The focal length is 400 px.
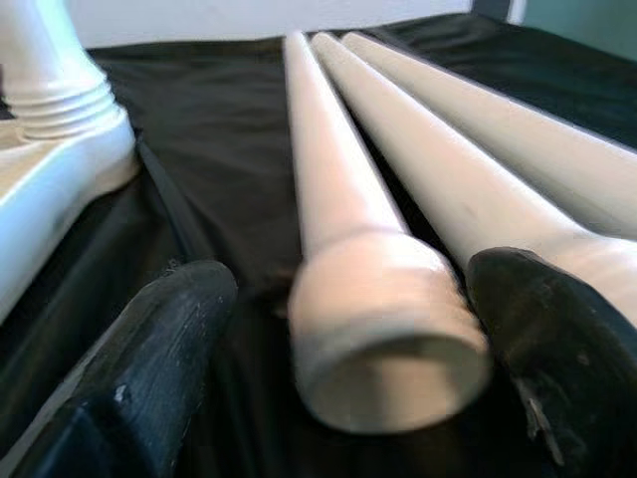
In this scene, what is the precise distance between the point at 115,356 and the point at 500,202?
0.112m

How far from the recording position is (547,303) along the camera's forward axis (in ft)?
0.233

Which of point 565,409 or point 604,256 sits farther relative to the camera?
point 604,256

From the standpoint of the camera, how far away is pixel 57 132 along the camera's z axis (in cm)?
21.3

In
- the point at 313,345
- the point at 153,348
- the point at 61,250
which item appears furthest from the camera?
the point at 61,250

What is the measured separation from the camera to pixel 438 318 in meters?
0.087

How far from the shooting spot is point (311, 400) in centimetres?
8.9

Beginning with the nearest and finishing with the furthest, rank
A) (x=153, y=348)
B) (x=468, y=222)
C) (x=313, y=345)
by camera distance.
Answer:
(x=153, y=348) → (x=313, y=345) → (x=468, y=222)

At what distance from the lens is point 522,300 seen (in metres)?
0.078

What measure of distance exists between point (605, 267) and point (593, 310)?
0.119 ft

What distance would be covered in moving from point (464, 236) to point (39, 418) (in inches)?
4.44

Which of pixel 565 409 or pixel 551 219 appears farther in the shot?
pixel 551 219

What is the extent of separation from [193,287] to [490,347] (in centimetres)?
6.6

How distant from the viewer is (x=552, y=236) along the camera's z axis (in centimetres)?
10.5

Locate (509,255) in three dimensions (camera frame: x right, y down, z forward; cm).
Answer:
(4.2, 0.5, 8.8)

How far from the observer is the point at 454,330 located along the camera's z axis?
3.46 inches

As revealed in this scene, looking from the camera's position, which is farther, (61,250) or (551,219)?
(61,250)

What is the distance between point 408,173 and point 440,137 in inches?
0.83

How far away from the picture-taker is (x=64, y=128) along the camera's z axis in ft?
0.696

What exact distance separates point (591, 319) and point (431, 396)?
5.0 cm

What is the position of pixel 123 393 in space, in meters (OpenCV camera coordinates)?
(-0.028, 0.023, 0.057)

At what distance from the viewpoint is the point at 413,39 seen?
51.6 cm

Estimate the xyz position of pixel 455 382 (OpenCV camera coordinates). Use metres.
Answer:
(0.035, 0.037, 0.100)
